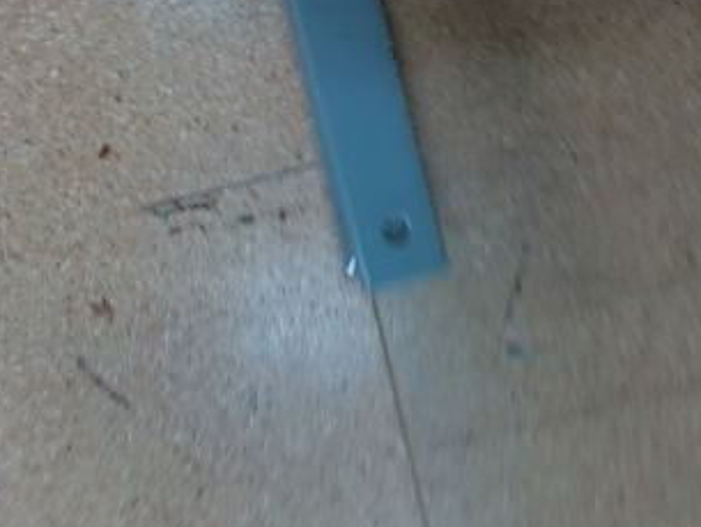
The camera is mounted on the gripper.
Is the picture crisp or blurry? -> Rather blurry
From where this photo was taken, how far away is the spot at <97, 215>? Round it. Use a full sentence. -> Relative to the camera, the spot at <97, 215> sits at a depth of 24 cm.
Camera-to-spot at <334, 311> range? Round it. Use a full sentence. -> The distance between the lens and the spot at <334, 311> is 25 cm.
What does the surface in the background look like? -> Speckled tan, like cork or particleboard
Depth-wise, which is further back, the grey-blue metal strip located at <361, 125> or the spot at <258, 383>? Use a full sentence. -> Between the grey-blue metal strip located at <361, 125> and the spot at <258, 383>, the one lying at greater depth is the spot at <258, 383>.
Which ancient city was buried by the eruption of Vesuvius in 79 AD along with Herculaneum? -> Pompeii
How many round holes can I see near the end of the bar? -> There is one round hole.
